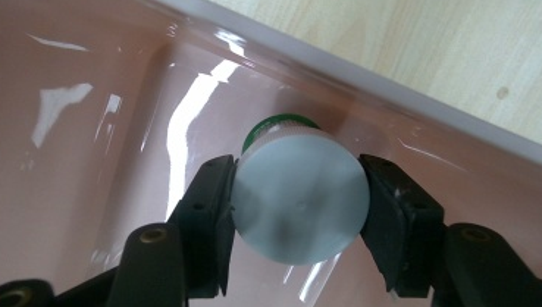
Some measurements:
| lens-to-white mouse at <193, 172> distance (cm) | not visible |
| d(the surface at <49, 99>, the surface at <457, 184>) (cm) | 24 |
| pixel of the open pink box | <65, 131> |
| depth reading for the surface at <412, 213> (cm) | 7 |
